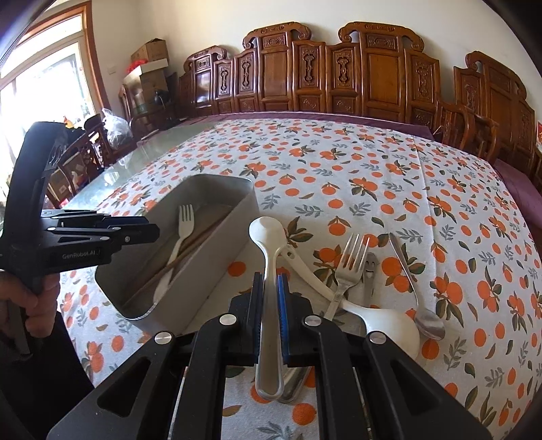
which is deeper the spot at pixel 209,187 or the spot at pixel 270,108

the spot at pixel 270,108

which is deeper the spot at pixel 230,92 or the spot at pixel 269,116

the spot at pixel 230,92

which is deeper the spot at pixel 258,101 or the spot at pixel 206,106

the spot at pixel 206,106

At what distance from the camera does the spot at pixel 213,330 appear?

7 centimetres

